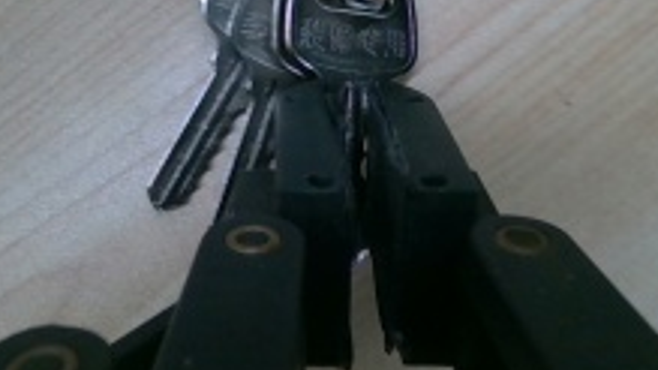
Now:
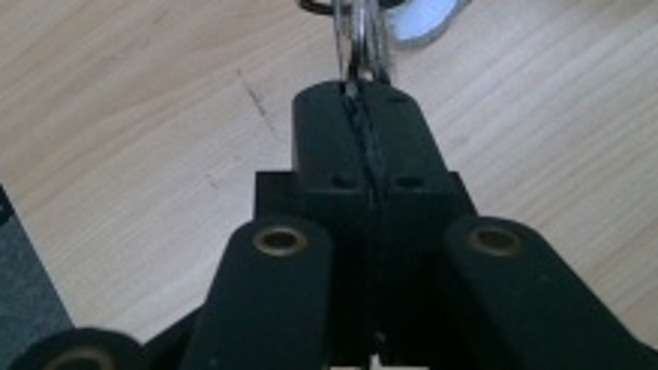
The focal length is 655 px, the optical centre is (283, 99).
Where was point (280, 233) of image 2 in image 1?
on the gripper
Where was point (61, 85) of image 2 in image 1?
out of view
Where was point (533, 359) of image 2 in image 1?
on the gripper
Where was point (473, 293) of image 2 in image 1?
on the gripper
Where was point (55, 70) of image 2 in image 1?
out of view
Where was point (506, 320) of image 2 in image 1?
on the gripper
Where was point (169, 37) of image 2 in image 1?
out of view
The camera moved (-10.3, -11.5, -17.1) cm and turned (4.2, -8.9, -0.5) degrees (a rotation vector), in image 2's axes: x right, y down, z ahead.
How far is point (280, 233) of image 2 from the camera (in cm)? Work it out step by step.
In image 1: it moves with the camera, so can't triangulate
Depth ≈ 7.5 cm
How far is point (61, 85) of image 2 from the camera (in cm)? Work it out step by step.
In image 1: out of view, so can't triangulate
Depth ≈ 37.7 cm
